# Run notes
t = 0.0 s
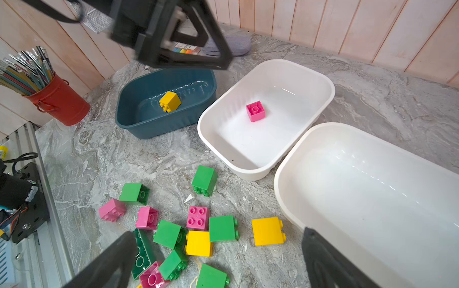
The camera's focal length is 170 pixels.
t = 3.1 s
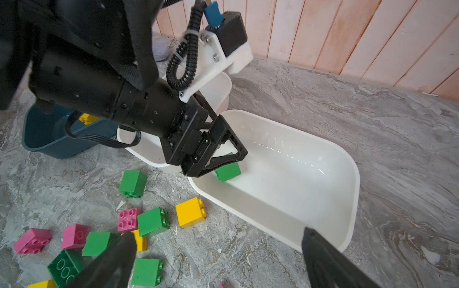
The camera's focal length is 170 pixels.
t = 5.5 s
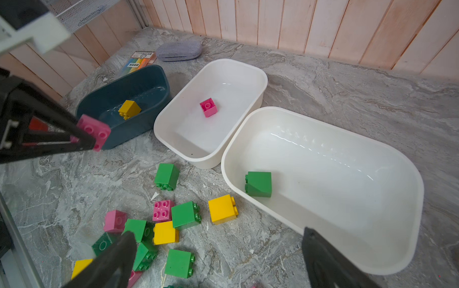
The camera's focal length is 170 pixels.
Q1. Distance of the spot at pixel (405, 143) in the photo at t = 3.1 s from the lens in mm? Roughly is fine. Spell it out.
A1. three hundred fifty-three millimetres

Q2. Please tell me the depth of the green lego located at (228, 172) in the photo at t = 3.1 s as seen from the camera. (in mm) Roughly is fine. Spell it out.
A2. three hundred millimetres

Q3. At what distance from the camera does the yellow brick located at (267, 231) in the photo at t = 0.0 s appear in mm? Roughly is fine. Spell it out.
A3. two hundred forty-four millimetres

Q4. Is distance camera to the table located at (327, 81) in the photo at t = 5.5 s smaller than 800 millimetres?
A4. yes

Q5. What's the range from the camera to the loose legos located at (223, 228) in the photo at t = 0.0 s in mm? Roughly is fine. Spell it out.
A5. two hundred fifty-three millimetres

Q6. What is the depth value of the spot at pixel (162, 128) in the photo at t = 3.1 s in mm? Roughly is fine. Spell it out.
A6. one hundred sixty-six millimetres

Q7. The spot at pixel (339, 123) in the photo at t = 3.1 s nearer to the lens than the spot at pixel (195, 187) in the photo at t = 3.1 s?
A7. no

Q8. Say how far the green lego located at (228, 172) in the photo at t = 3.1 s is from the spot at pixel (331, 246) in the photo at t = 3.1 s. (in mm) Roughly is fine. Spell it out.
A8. two hundred twenty-six millimetres

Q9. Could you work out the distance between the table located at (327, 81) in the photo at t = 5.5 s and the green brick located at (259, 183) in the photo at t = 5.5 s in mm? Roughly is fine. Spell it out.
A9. three hundred millimetres

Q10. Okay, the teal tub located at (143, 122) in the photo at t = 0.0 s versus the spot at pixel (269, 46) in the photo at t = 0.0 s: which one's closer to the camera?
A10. the teal tub located at (143, 122) in the photo at t = 0.0 s

